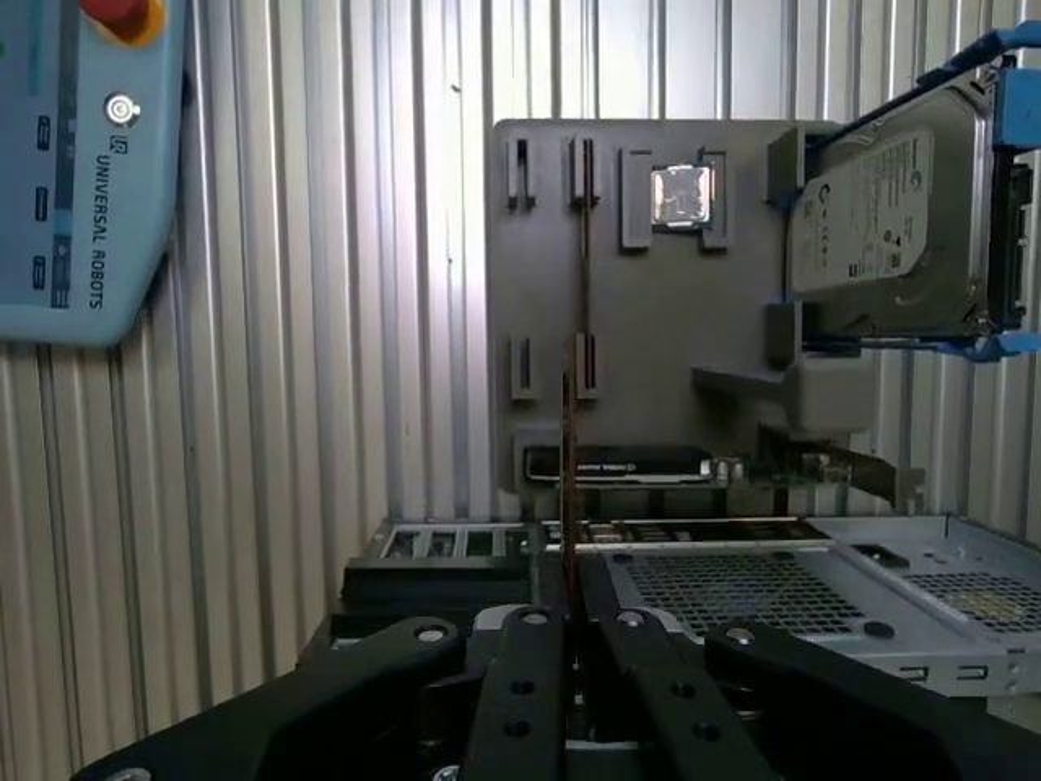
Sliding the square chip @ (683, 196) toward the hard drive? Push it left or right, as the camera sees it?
right
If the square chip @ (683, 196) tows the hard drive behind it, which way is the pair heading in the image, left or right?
left
